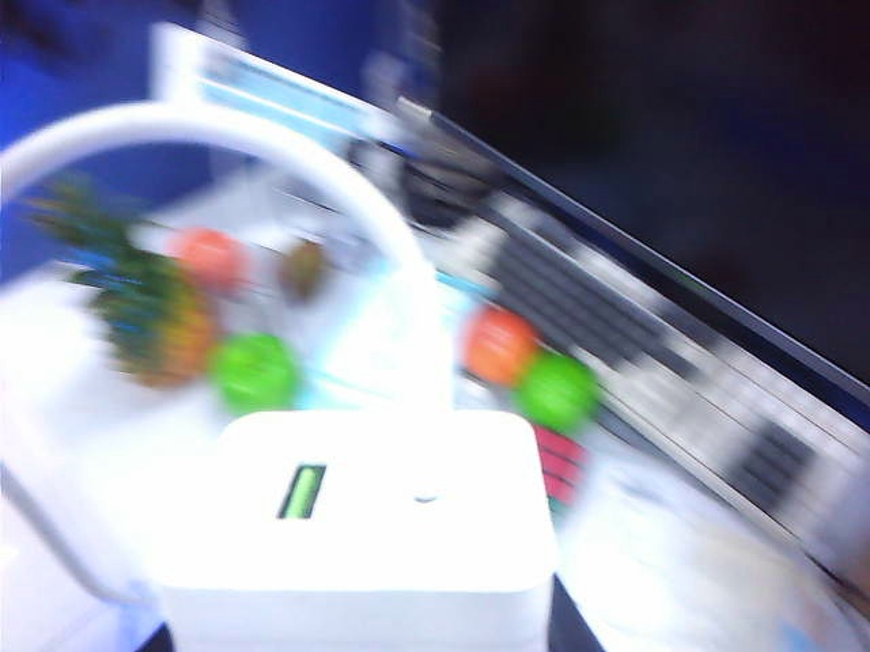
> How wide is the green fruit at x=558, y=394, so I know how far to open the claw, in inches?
approximately 2.8 in
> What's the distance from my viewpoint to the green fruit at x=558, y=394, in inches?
approximately 22.0 in
